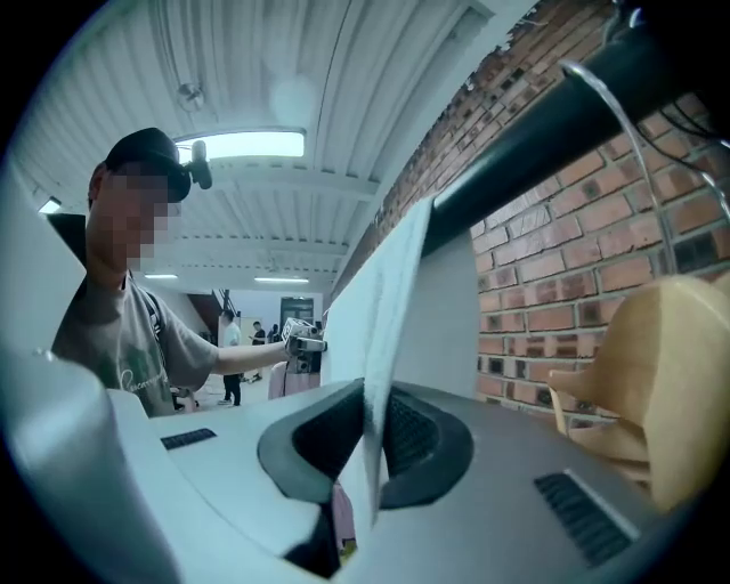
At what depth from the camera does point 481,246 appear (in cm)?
47.6

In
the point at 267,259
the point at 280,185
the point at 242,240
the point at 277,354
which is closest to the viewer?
the point at 277,354

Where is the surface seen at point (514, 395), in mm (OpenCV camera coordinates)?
(379, 260, 329)

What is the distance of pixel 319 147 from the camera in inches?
45.98

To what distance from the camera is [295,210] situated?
196.7 cm

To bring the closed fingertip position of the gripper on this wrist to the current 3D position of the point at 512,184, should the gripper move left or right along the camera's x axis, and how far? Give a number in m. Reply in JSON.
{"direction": "right", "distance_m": 0.063}

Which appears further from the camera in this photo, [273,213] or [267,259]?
[267,259]

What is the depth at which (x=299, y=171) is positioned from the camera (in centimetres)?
135.8

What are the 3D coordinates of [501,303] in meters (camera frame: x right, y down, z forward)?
(0.369, 0.026, 0.411)

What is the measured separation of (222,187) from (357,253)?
1568 mm

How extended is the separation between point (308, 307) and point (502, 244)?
5844 millimetres

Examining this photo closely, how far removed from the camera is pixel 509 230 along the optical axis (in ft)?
1.25

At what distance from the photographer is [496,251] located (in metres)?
0.43

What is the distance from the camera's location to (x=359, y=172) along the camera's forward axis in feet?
4.83

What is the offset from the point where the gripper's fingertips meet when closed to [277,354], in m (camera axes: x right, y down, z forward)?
(-0.265, 0.127, 0.368)

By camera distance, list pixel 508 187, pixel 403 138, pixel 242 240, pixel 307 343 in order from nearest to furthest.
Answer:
pixel 508 187
pixel 307 343
pixel 403 138
pixel 242 240

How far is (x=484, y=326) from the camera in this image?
459mm

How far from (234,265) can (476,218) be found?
462.7cm

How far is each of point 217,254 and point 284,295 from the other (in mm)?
2885

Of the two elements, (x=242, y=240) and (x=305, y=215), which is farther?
(x=242, y=240)

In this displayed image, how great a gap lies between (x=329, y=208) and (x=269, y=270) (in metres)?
2.62

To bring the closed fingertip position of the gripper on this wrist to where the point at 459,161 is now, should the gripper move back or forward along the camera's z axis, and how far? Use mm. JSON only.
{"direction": "forward", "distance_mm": 424}

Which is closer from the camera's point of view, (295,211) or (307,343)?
(307,343)

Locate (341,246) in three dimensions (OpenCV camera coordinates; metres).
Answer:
(-0.462, -0.836, 2.962)

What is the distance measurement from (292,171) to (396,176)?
38.99 inches

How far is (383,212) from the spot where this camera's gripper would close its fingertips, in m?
1.36

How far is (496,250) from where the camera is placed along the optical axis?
426 millimetres
